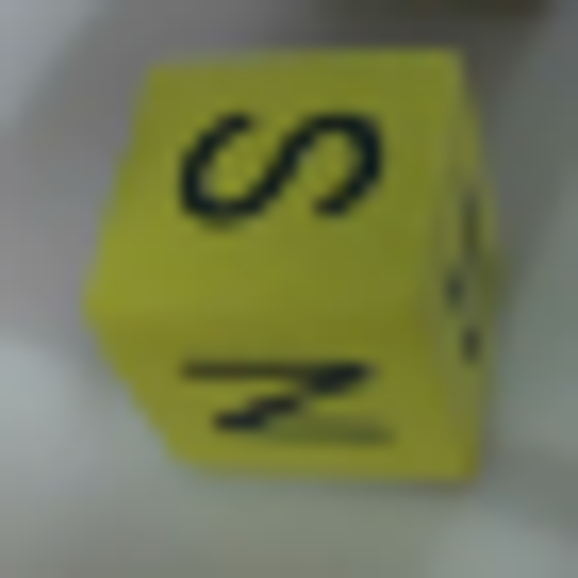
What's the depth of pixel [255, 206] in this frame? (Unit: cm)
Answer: 17.3 cm
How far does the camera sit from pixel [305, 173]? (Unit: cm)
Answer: 17.4 cm
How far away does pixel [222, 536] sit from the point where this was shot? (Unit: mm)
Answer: 192 mm
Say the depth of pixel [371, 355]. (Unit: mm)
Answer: 168 mm
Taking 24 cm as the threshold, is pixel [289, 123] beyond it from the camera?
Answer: no
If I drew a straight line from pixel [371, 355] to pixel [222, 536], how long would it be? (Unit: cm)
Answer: 3.5 cm
